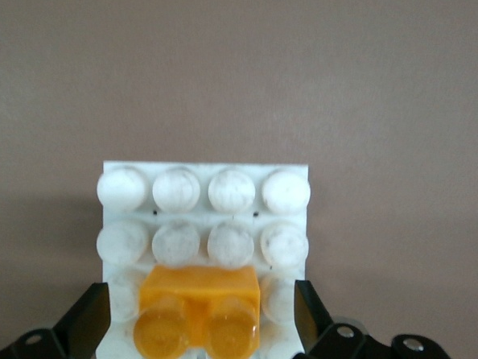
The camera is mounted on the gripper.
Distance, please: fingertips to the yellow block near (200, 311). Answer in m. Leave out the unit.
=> 0.014
